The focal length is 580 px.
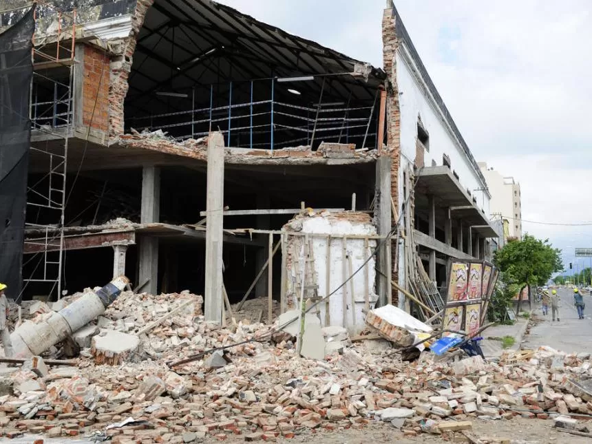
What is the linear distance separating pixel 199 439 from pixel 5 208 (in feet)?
29.0

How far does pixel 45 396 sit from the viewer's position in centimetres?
811

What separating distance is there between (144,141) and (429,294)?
30.2 ft

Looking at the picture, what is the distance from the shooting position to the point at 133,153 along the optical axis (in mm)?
16306

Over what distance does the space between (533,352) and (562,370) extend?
144 centimetres

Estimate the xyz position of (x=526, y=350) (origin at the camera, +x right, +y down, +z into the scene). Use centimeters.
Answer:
(483, 270, 1221)

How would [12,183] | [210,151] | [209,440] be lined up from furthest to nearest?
[210,151] > [12,183] > [209,440]

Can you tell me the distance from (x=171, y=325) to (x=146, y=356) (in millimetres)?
1845

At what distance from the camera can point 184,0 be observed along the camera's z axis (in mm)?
16479

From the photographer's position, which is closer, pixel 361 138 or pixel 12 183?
pixel 12 183

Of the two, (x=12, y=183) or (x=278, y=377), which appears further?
(x=12, y=183)

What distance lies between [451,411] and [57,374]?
620cm

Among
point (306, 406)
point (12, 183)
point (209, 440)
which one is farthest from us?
point (12, 183)

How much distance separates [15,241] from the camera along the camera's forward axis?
43.0ft

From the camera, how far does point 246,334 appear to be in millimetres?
12855

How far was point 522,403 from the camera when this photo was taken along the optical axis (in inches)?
331

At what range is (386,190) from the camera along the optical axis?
630 inches

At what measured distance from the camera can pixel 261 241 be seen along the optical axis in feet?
69.8

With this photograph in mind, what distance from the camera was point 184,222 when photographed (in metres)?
23.4

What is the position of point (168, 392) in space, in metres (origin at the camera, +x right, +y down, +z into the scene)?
(-1.88, 2.51, 8.55)

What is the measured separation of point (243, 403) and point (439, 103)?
1826 centimetres

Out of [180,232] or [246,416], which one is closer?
[246,416]

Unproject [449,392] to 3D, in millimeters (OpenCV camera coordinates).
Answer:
(2268, 2528, 8614)
